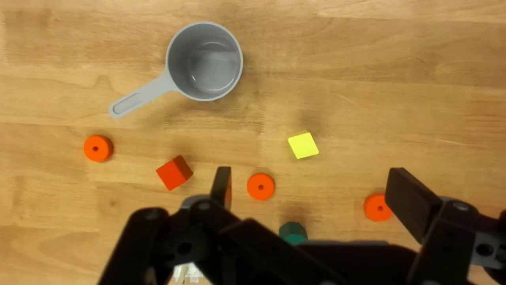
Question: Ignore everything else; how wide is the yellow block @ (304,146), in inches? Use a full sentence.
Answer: The yellow block @ (304,146) is roughly 1.2 in across.

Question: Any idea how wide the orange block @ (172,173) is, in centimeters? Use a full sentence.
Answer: Side to side, the width of the orange block @ (172,173) is about 3.9 cm.

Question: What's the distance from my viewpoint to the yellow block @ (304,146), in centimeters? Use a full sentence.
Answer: From the viewpoint of this photo, the yellow block @ (304,146) is 35.0 cm away.

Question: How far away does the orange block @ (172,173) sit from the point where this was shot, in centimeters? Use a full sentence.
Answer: Relative to the camera, the orange block @ (172,173) sits at a depth of 36.6 cm.

